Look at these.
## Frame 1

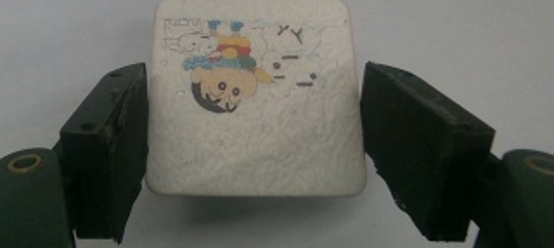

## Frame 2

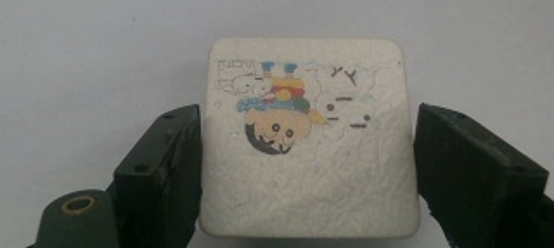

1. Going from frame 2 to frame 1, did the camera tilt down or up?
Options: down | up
down
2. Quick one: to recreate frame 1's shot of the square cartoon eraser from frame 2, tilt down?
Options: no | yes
yes
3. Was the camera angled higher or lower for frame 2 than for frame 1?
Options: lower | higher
higher
